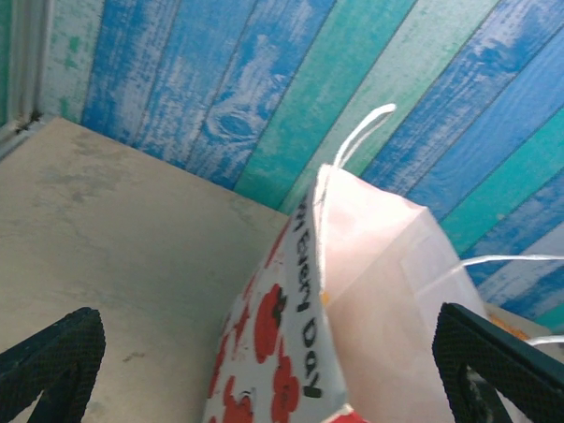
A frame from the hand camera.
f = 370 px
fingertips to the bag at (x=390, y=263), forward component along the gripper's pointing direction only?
About 21.4 centimeters
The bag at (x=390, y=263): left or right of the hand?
Right
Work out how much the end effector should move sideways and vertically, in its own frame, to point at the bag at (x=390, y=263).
Right 11.7 centimeters / down 14.1 centimeters
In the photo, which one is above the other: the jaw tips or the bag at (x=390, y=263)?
The bag at (x=390, y=263)
